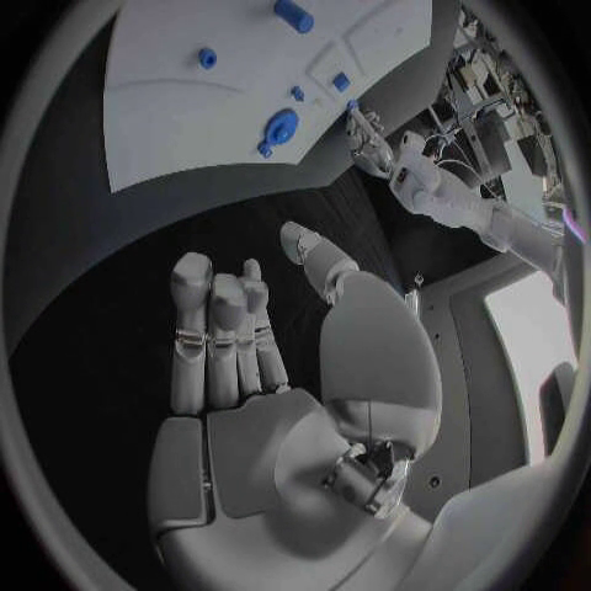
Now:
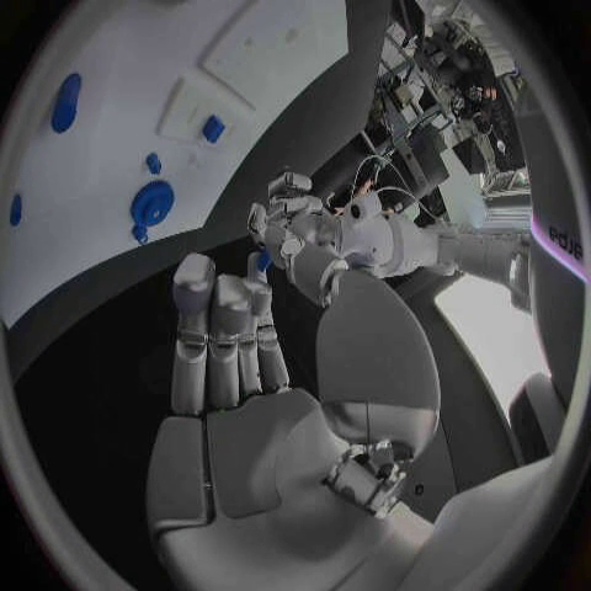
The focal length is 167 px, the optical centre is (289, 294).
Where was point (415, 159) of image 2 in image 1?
[479, 142]
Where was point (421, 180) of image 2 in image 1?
[485, 165]
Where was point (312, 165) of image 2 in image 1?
[386, 130]
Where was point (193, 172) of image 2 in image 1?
[314, 111]
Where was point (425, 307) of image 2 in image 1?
[474, 305]
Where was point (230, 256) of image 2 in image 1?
[296, 209]
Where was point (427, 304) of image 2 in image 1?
[478, 302]
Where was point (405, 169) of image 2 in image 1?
[469, 149]
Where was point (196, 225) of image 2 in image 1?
[296, 160]
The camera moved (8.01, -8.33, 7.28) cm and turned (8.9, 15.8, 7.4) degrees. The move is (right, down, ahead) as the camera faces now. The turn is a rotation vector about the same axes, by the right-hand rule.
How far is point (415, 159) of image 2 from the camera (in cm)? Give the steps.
Same point in image 1: (479, 142)
Lens distortion: too large to triangulate
Depth ≈ 81.5 cm
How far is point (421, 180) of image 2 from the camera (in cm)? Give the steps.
Same point in image 1: (485, 165)
Lens distortion: too large to triangulate
Depth ≈ 85.0 cm
